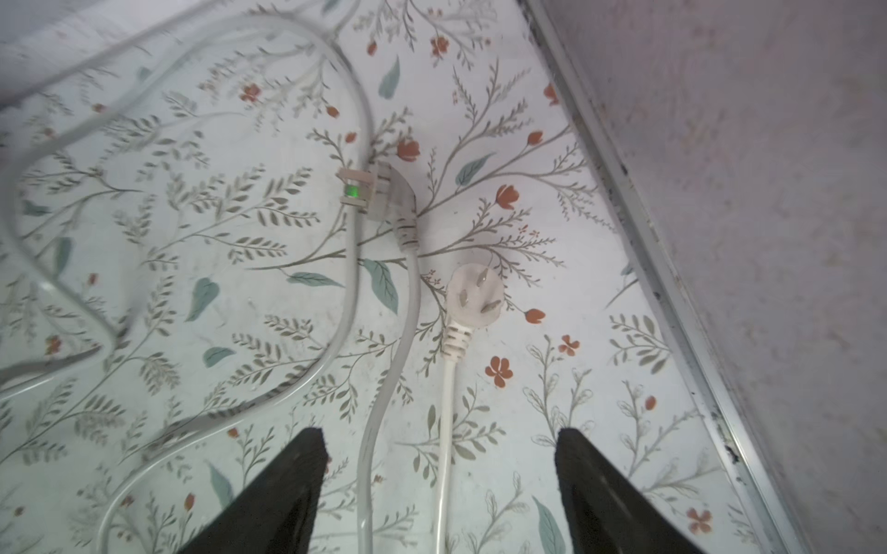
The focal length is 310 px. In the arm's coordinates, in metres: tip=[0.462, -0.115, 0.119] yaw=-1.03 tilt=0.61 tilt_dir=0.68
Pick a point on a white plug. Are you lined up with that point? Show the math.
White plug: pixel (474, 296)
Spot straight below the gripper: (456, 381)
Gap right in the image ≈ 0.011 m
Gap up in the image ≈ 0.048 m
Image right, in the arm's axes = (cos(yaw), sin(yaw)) = (cos(-1.03), sin(-1.03)) = (0.515, -0.857)
Image up, in the arm's axes = (-sin(yaw), cos(yaw)) = (0.857, 0.515)
Move = gap right · image right + gap up · image up = 0.011 · (0.515, -0.857) + 0.048 · (0.857, 0.515) = (0.047, 0.015) m
Goal = tip + move = (0.462, -0.115) + (0.047, 0.015) = (0.509, -0.100) m
Distance to move = √(0.047² + 0.015²) = 0.049 m
Lined up (within 0.02 m)? 0.049 ≥ 0.02, so no
